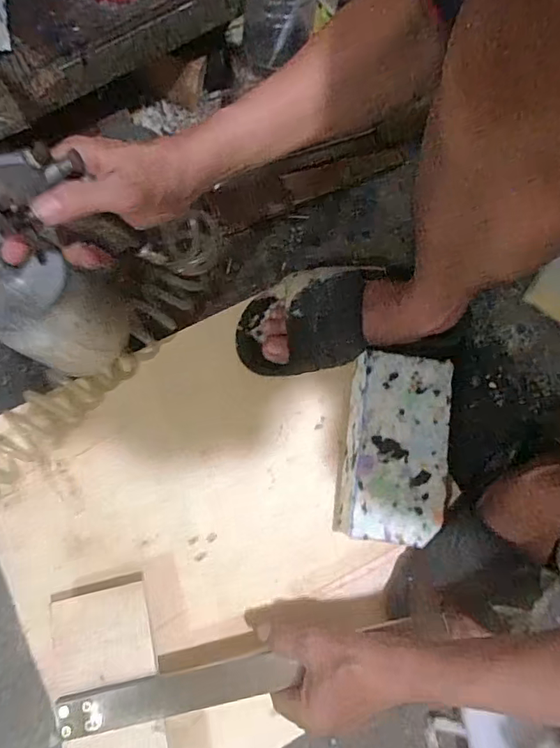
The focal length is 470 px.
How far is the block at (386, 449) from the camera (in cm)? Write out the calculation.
Opposite edges: (415, 356), (390, 544)
Physical span ≈ 19.9 cm
Span in pixels = √((415 − 390)² + (544 − 356)²) = 190 px
Distance from the camera = focal length × physical span ÷ span in pixels = 470 × 19.9 ÷ 190 = 49.2 cm
